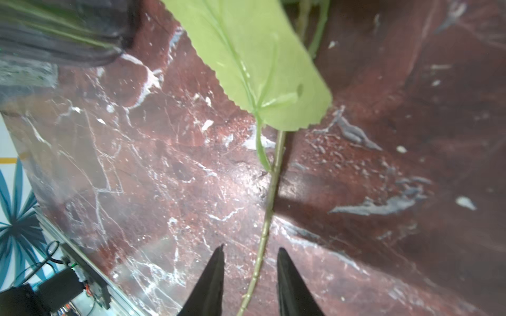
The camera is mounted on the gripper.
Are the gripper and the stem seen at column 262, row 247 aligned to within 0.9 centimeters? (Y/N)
N

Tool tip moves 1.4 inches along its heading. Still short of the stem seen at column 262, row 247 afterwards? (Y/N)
N

